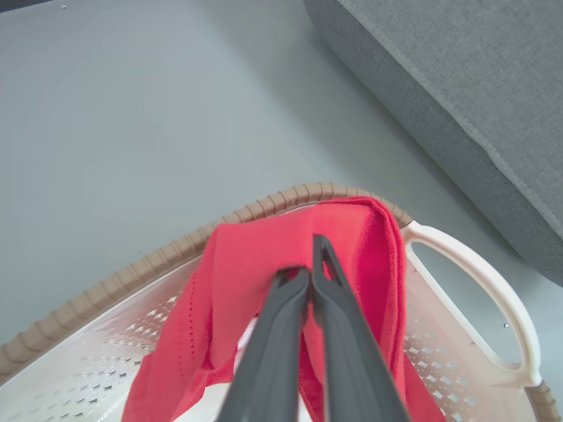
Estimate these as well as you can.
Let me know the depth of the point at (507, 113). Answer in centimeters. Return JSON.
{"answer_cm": 22.7}
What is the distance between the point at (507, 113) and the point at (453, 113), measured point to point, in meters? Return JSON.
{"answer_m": 0.047}
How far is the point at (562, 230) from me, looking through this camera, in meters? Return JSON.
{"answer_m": 0.240}
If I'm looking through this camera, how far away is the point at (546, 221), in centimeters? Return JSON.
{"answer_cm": 24.8}
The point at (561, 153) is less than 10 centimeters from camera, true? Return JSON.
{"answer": false}
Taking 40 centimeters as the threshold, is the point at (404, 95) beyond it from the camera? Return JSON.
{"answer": false}
